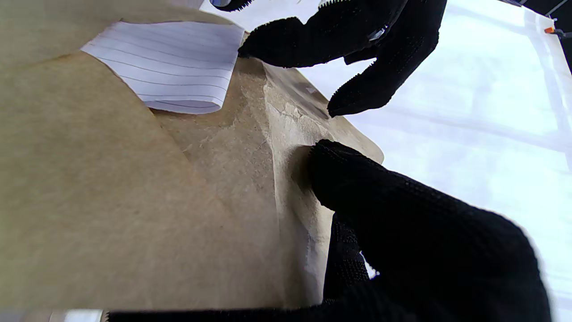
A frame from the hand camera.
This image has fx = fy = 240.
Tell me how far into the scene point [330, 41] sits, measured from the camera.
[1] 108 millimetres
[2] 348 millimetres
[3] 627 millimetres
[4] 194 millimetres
[1]
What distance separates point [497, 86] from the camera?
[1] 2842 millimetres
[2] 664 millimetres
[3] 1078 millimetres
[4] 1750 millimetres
[2]
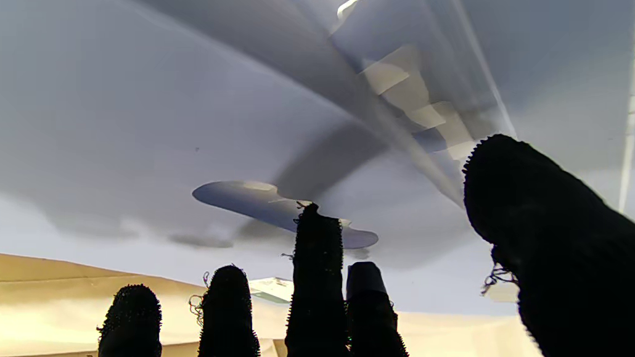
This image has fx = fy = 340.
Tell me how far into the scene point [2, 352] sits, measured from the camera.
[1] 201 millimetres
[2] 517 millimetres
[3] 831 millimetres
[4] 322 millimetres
[4]
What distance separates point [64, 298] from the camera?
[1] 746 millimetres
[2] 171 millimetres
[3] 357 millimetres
[3]
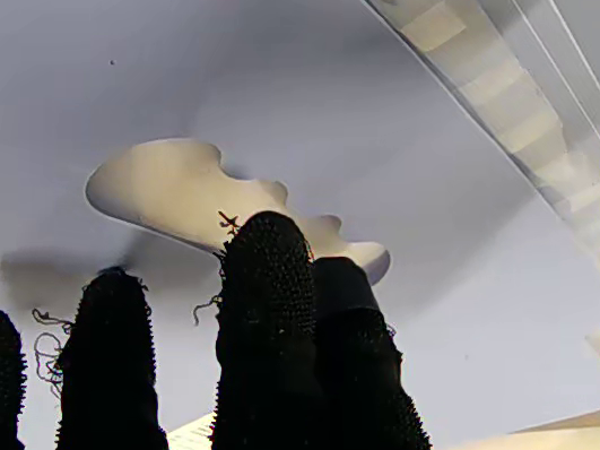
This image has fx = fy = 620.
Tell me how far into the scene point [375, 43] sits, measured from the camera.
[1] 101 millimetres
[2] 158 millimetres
[1]
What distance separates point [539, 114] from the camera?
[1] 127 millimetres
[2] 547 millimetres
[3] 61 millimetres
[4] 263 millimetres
[1]
